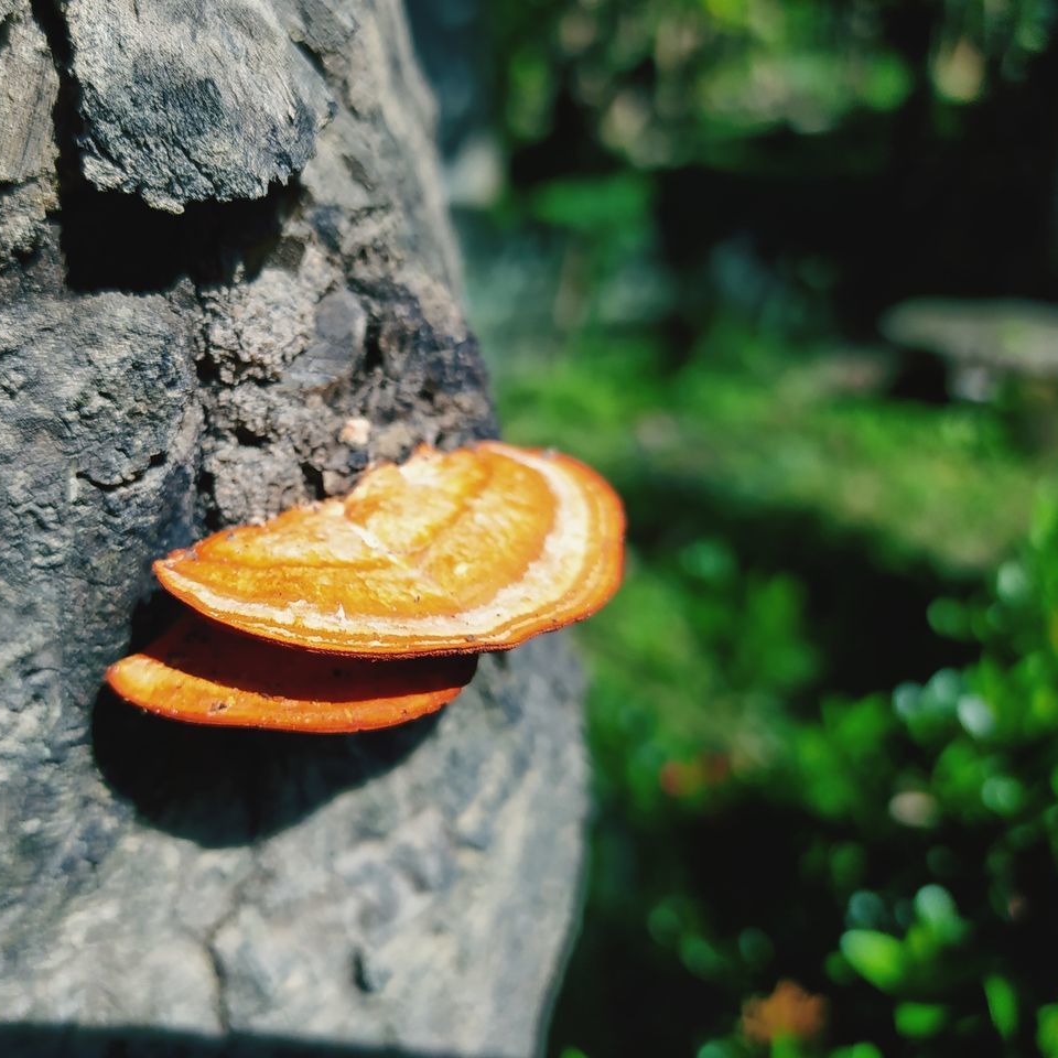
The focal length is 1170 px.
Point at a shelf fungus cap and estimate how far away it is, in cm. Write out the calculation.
Location: (421, 556)
Opposite edges: (168, 590), (624, 527)
Size in pixels = sqrt((624 - 168)^2 + (590 - 527)^2) = 460 px
True size ≈ 6.0 cm
Distance from the camera = focal length * true size / size in pixels = 1170 * 6.0 / 460 = 15.3 cm
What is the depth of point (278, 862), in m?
0.195
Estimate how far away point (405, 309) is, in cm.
18.4
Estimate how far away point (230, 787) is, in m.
0.188
